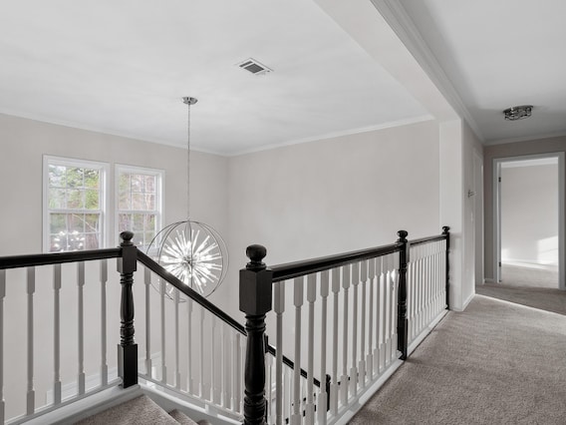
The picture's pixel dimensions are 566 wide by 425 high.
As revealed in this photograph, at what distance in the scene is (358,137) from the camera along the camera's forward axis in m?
4.76

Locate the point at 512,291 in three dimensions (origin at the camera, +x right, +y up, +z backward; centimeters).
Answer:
(324, -112, -485)

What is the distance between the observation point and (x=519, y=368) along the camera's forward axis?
2.41 metres

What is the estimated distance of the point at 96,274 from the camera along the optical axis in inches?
168

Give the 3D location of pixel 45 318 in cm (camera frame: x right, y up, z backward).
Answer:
(-275, -123, -378)

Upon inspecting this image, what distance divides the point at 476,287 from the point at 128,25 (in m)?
5.48

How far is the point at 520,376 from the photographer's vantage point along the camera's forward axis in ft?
7.51

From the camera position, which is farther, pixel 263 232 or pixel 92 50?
pixel 263 232

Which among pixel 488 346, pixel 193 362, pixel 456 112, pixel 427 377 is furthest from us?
pixel 193 362

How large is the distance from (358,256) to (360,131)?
3270 mm

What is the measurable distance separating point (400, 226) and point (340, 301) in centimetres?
142

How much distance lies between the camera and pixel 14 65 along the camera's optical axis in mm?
2614

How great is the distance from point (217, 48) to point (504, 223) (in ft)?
27.9

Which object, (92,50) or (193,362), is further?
(193,362)

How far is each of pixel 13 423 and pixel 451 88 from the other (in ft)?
12.8

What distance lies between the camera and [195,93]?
3273 millimetres

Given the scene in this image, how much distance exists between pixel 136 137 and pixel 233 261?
2.73m

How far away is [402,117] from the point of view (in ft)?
13.8

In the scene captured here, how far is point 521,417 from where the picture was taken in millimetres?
1841

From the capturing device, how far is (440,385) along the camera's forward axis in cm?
215

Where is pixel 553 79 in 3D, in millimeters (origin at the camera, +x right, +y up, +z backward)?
(2390, 1178, -3056)

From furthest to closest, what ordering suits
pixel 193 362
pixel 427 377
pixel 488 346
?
pixel 193 362, pixel 488 346, pixel 427 377

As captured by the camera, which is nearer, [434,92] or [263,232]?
[434,92]
